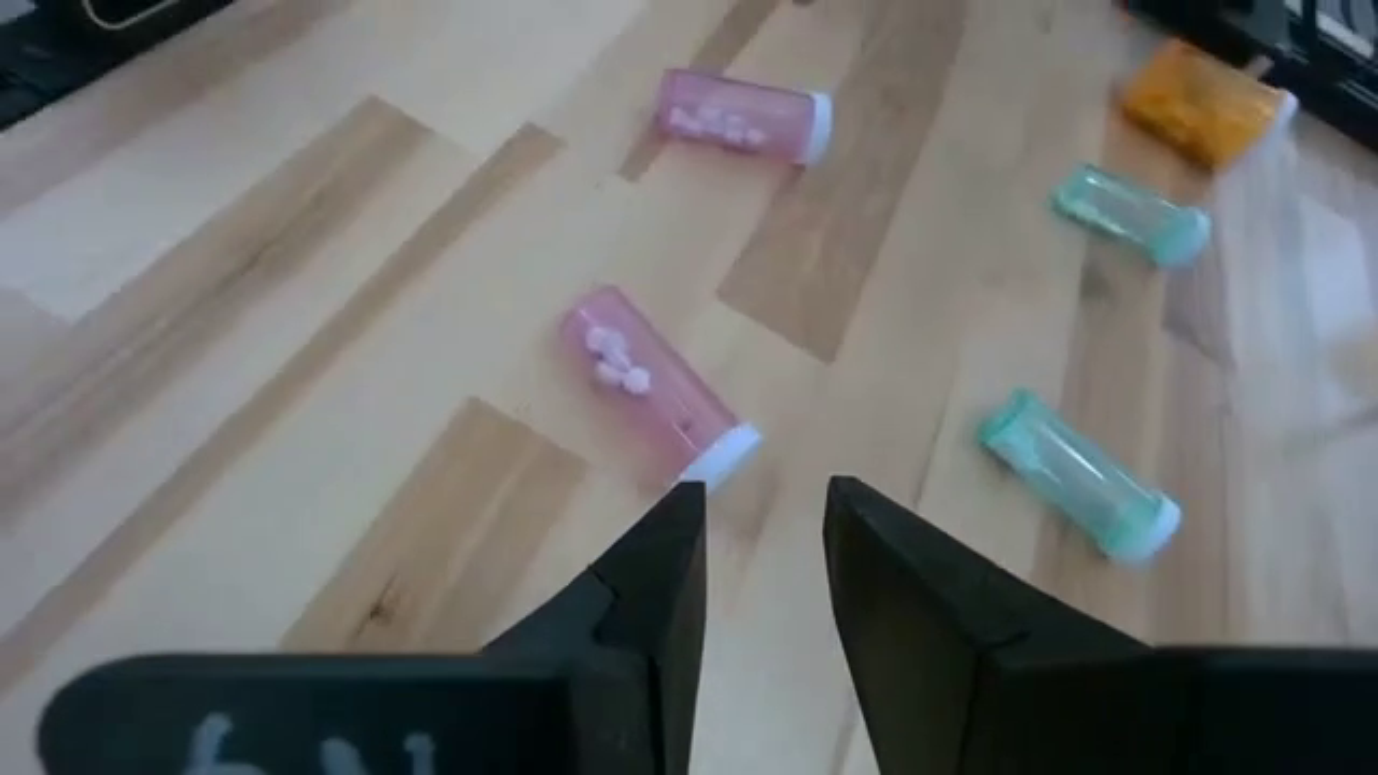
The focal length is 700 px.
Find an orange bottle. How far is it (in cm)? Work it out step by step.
Location: (1206, 108)
Opposite edges: (1131, 75), (1258, 139)
Size in pixels = √((1258 - 1131)² + (139 - 75)²) = 142 px
Real size ≈ 7.1 cm
Depth = focal length × real size / size in pixels = 700 × 7.1 / 142 = 35.0 cm
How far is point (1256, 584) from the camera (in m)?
0.250
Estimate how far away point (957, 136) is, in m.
0.322
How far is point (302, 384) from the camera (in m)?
0.177
